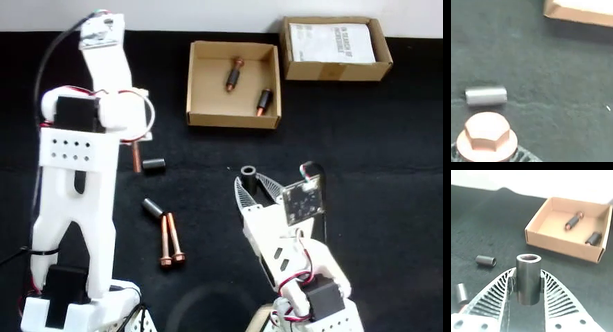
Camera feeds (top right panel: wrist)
Operator: Estimate depth: the spot at (492, 63). Answer in centimeters. Round it. Just the number.
Robot: 27
Operator: Please give distance of the spot at (492, 63) from the spot at (476, 146). Answer in centimeters. Round it. Just the number.
Robot: 17
Operator: Which object has the greater depth, the spot at (569, 83) or the spot at (476, 146)?
Robot: spot at (569, 83)
Operator: Can you estimate how far the spot at (569, 83) is from the spot at (489, 2)? Answer in centimeters. Round it. Just the number.
Robot: 10
Operator: Range to the spot at (489, 2)? Answer in centimeters. Round it. Just the number.
Robot: 27
